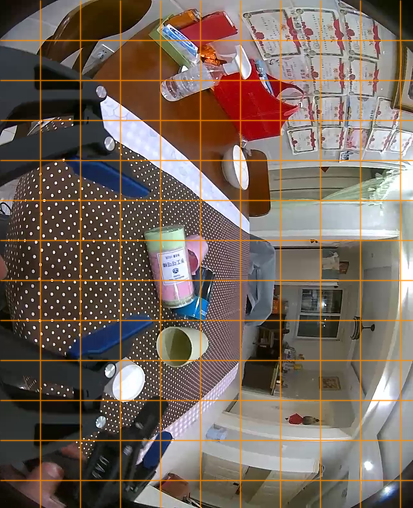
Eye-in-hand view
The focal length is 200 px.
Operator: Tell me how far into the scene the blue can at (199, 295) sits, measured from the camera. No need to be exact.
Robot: 38 centimeters
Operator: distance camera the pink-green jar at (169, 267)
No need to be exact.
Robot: 30 centimeters
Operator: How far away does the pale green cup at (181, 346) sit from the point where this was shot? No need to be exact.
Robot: 38 centimeters
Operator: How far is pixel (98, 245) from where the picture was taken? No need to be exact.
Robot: 24 centimeters
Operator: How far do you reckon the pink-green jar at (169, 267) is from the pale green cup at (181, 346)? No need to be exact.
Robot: 19 centimeters
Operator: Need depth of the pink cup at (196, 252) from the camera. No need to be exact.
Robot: 37 centimeters
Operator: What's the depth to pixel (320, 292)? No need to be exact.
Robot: 420 centimeters
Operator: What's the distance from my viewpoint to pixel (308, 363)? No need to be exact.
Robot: 397 centimeters
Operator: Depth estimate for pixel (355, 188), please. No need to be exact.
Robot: 142 centimeters
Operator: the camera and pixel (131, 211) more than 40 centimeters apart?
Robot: No
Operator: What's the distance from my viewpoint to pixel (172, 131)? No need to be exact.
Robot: 38 centimeters
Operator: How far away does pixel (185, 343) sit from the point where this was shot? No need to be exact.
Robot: 38 centimeters
